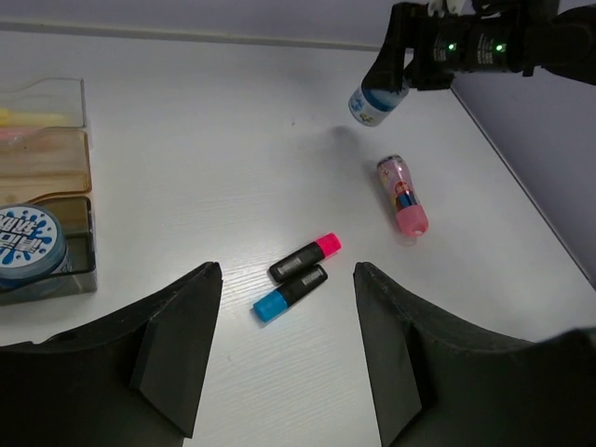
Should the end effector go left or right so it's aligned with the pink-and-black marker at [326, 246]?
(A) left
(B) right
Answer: B
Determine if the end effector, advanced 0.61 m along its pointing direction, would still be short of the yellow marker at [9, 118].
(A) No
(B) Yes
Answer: A
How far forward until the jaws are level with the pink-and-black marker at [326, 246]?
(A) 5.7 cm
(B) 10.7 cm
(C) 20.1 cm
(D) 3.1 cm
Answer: C
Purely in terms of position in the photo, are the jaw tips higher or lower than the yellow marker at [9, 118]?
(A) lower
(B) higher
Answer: A
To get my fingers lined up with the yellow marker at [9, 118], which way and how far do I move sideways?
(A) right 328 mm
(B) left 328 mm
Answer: B
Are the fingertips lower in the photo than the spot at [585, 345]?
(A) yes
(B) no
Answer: B
